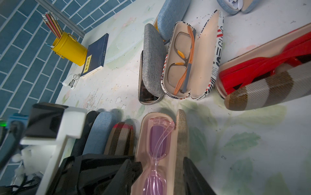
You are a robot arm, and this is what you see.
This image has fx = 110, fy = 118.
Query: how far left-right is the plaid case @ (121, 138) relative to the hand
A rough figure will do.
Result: left by 7 cm
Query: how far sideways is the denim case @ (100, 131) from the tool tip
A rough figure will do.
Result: left by 13 cm
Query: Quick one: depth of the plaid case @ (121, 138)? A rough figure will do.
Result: 22 cm
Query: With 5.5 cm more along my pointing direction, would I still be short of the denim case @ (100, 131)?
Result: yes
